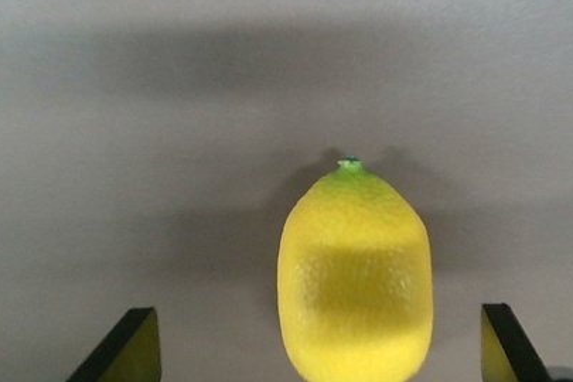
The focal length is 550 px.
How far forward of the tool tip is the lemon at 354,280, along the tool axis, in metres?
The forward distance from the fingertips along the approach axis to the lemon at 354,280 is 0.022 m.
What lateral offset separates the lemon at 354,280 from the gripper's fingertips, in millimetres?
The off-center distance of the lemon at 354,280 from the gripper centerline is 10 mm right.
